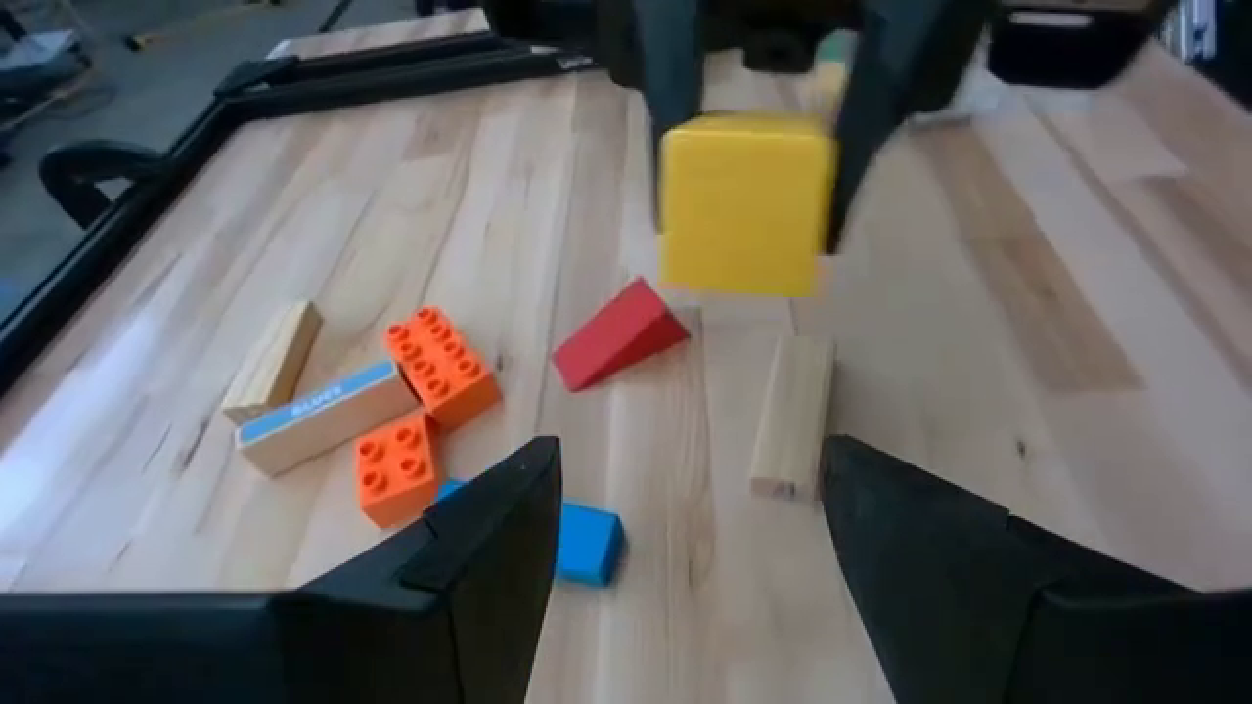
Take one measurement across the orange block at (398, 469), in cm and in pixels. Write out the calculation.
Actual size ≈ 3.3 cm
Edges: (356, 476), (438, 463)
Apparent size = √((438 - 356)² + (476 - 463)²) = 83 px
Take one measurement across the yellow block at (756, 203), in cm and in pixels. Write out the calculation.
Actual size ≈ 3.1 cm
Edges: (660, 196), (827, 209)
Apparent size = √((827 - 660)² + (209 - 196)²) = 168 px
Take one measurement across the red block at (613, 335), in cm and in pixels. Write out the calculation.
Actual size ≈ 2.8 cm
Edges: (601, 310), (628, 364)
Apparent size = √((628 - 601)² + (364 - 310)²) = 60 px
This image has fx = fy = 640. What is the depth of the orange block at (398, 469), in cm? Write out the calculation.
Distance = focal length · actual size / apparent size = 640 · 3.3 / 83 = 25.4 cm
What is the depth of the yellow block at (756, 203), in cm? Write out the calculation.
Distance = focal length · actual size / apparent size = 640 · 3.1 / 168 = 11.8 cm
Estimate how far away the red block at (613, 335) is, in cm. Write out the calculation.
Distance = focal length · actual size / apparent size = 640 · 2.8 / 60 = 29.9 cm
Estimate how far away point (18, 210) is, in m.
2.363
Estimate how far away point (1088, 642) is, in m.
0.052
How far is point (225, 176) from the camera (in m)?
0.502
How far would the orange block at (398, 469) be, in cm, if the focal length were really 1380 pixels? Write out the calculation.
Distance = focal length · actual size / apparent size = 1380 · 3.3 / 83 = 54.9 cm
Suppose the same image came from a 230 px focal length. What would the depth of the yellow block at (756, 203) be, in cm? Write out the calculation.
Distance = focal length · actual size / apparent size = 230 · 3.1 / 168 = 4.2 cm
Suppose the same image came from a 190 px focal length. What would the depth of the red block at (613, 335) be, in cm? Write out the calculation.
Distance = focal length · actual size / apparent size = 190 · 2.8 / 60 = 8.9 cm
